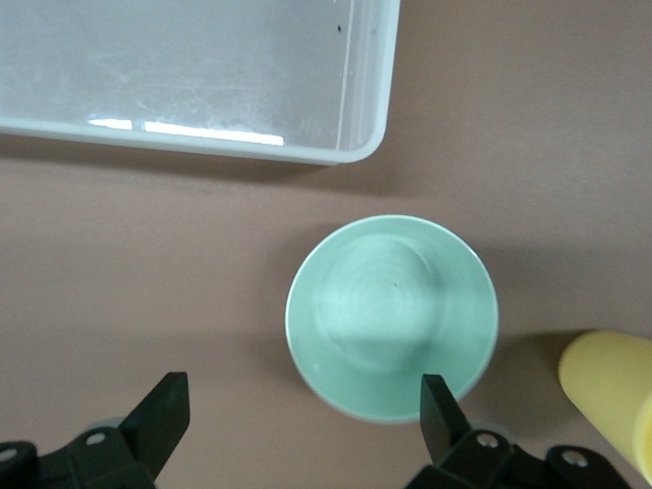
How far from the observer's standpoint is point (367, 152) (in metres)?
0.168

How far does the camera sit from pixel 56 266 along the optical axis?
266 mm

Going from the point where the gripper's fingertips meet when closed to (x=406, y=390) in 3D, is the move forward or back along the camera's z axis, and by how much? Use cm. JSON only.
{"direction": "forward", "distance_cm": 8.6}

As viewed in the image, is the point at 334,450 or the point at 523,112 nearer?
the point at 523,112

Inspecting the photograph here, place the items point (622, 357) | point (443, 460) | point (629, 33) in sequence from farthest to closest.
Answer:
point (629, 33)
point (622, 357)
point (443, 460)

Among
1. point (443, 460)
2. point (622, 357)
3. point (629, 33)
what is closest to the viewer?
point (443, 460)

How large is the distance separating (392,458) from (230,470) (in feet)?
0.382

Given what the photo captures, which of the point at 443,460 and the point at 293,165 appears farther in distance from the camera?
the point at 293,165

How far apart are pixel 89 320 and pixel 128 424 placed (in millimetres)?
187

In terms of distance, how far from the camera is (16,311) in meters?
0.269

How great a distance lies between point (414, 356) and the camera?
0.271 meters

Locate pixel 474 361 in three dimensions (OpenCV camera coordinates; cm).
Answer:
(8.6, 6.7, 23.4)

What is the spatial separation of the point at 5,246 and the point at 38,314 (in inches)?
1.99

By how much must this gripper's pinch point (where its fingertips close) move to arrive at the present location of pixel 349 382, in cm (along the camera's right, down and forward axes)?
(2.4, 2.4, 8.9)

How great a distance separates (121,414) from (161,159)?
180 millimetres

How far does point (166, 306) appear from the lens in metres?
0.269

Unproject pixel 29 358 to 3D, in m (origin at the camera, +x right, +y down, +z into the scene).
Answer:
(-0.209, 0.076, 0.272)

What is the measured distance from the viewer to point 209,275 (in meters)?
0.268

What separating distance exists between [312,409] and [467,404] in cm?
11.0

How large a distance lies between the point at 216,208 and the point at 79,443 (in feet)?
0.586

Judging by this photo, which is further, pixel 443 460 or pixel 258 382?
pixel 258 382

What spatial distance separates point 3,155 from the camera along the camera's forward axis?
10.17 inches

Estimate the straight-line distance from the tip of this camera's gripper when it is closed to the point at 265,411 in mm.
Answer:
129

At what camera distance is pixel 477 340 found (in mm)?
237

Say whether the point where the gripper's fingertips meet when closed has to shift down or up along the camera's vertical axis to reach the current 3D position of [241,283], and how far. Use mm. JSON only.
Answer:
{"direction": "up", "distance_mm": 39}

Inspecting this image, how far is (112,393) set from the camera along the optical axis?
0.275m

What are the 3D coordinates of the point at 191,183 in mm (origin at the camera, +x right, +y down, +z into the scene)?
(-92, -43, 261)
